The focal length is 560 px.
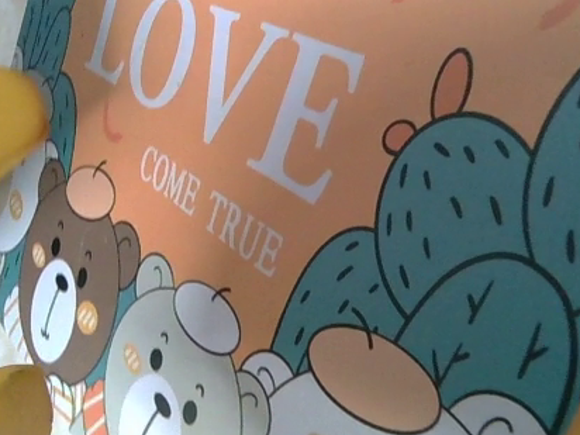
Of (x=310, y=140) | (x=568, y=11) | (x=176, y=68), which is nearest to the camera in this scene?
(x=568, y=11)

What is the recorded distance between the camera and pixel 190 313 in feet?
0.345

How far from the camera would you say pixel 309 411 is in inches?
3.43

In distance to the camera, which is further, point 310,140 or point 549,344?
point 310,140

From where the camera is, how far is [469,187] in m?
0.070

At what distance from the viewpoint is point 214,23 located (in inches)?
4.04

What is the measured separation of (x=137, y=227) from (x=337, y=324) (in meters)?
0.054

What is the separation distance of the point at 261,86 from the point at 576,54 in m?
0.050

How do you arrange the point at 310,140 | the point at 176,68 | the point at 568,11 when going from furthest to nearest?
the point at 176,68 → the point at 310,140 → the point at 568,11

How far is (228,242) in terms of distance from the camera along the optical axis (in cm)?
9.9

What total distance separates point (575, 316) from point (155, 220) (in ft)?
0.261

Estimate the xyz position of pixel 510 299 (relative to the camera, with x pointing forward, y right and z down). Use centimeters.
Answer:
(6.7, 2.7, 1.0)

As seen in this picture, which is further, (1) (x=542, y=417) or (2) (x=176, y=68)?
(2) (x=176, y=68)

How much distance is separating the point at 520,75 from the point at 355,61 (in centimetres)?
2.5

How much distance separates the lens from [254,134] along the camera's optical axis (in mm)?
95

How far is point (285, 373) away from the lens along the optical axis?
9.0cm

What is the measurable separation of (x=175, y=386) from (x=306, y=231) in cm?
4.3

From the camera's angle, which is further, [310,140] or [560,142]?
[310,140]

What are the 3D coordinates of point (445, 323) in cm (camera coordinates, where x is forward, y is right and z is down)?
(7.2, 2.0, 1.4)

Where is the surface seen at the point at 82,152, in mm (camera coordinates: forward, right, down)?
(136, -50, -16)

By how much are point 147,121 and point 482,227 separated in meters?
0.075

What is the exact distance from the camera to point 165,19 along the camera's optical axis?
0.114 m

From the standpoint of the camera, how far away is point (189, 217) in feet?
0.350
